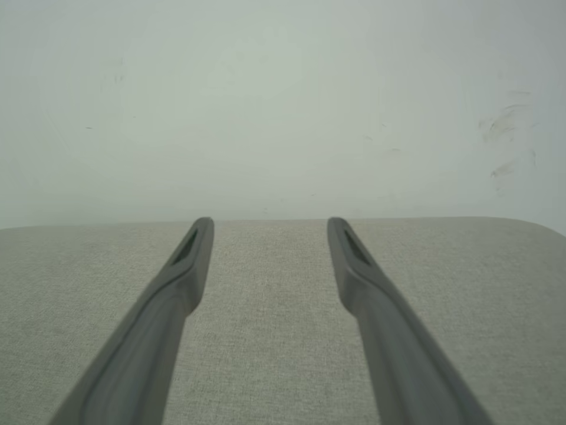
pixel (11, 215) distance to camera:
735 millimetres
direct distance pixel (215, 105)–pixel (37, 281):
419 millimetres
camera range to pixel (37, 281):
352 millimetres
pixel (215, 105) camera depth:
568 millimetres
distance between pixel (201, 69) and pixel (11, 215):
690 millimetres
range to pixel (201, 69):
542 millimetres
